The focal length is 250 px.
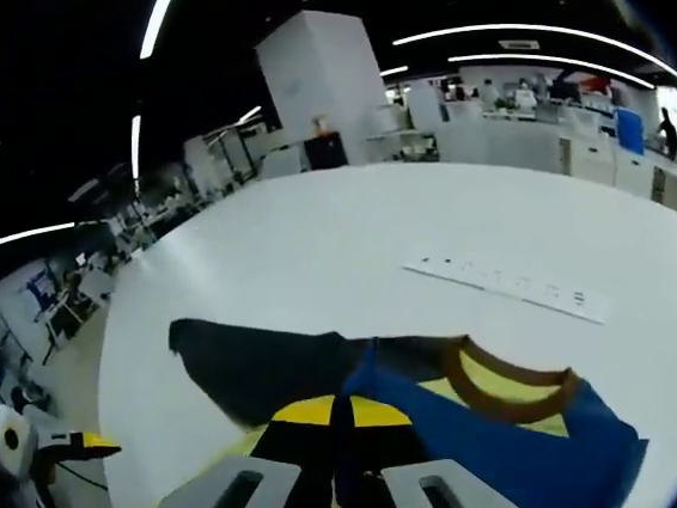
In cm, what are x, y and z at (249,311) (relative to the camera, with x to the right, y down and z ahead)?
(-14.1, 8.9, 37.8)

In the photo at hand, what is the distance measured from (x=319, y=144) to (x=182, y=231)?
172.4 cm

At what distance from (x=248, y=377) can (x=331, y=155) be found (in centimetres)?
251.7

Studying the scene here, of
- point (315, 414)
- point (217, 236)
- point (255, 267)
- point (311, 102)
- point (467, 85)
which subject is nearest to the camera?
point (315, 414)

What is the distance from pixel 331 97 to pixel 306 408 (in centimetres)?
294.0

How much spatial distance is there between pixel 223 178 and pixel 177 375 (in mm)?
5384

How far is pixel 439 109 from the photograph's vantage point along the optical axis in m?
1.862

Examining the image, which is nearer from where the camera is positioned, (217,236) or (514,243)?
(514,243)

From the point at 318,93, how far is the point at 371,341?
2954mm

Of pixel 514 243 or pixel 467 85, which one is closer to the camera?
pixel 514 243

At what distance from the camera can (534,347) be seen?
18.5cm

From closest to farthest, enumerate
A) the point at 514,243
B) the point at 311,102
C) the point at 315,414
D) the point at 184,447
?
the point at 315,414
the point at 184,447
the point at 514,243
the point at 311,102

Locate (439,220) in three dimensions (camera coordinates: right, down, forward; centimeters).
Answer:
(19.2, -6.7, 45.5)

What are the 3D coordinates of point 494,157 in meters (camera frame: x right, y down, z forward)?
(0.542, -0.354, 0.724)

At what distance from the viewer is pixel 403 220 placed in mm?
496

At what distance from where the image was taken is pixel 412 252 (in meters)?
0.388

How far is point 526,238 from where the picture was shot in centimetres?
33.0

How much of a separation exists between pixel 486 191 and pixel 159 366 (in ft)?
2.477

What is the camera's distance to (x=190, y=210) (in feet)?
14.765

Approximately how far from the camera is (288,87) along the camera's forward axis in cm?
265.3

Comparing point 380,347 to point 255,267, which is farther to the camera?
point 255,267

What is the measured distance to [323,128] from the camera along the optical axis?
2.556 metres

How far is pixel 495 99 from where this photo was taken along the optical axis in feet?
11.024
